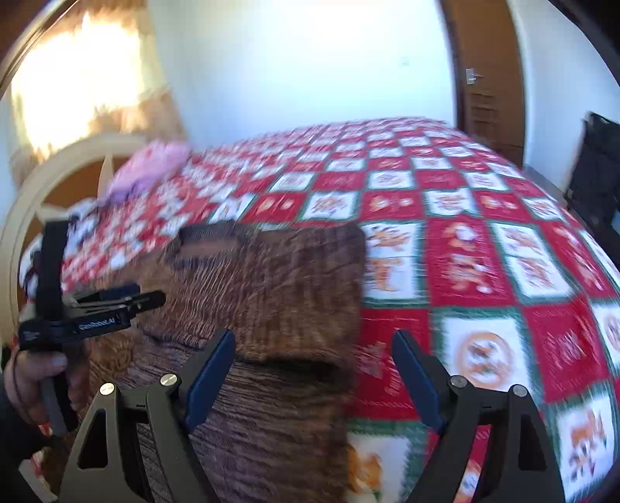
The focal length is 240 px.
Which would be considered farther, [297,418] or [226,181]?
[226,181]

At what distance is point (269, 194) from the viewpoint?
43.7cm

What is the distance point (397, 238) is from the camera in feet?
0.891

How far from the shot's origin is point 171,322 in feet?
0.710

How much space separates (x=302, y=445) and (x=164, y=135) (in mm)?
2167

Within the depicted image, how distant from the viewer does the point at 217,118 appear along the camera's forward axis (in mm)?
1958

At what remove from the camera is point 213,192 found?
0.586 meters

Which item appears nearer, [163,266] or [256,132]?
[163,266]

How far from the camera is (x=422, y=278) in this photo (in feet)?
0.706

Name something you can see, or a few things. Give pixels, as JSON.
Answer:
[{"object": "white headboard", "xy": [50, 182]}]

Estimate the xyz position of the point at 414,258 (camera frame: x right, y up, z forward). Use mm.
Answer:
(109, 8, 238)

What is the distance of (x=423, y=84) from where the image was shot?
145.6 cm

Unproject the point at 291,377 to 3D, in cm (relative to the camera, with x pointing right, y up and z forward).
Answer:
(-1.5, -8.2, 16.1)

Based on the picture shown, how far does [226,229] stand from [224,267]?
0.102m

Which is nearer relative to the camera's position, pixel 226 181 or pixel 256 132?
pixel 226 181

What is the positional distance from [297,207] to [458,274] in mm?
268

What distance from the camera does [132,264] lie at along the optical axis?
0.357m

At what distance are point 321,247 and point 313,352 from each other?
126 mm
